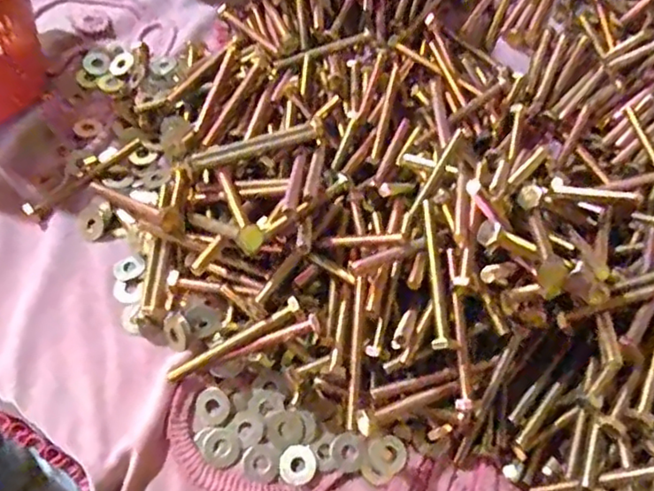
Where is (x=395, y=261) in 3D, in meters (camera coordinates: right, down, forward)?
(0.048, 0.011, 0.413)

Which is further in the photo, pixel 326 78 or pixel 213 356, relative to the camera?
pixel 326 78

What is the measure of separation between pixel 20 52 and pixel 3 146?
85 millimetres

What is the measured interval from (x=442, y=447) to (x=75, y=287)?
0.979ft

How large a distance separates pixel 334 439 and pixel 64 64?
1.415 ft

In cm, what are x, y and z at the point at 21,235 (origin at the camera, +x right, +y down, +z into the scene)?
(-24.6, -0.8, 47.9)

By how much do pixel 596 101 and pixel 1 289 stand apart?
0.549 metres

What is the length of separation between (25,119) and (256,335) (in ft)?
1.037

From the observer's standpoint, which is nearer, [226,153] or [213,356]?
[213,356]

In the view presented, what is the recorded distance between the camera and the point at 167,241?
438 mm

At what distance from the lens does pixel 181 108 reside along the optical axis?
20.63 inches

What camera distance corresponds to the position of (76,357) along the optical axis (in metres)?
0.438

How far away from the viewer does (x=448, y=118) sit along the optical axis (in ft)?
1.668

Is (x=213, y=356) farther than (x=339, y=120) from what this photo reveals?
No

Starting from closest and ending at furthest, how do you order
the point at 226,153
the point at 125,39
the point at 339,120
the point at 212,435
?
the point at 212,435, the point at 226,153, the point at 339,120, the point at 125,39

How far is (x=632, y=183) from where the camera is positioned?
0.468 m

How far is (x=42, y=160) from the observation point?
0.509 metres

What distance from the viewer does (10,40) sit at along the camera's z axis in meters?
0.506

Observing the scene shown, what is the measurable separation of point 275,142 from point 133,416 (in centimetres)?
23.0

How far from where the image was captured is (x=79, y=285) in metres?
0.462

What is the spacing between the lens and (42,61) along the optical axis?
1.797 feet

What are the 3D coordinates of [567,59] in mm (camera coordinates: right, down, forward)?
(238, -184, 582)

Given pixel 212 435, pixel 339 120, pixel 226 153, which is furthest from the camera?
pixel 339 120
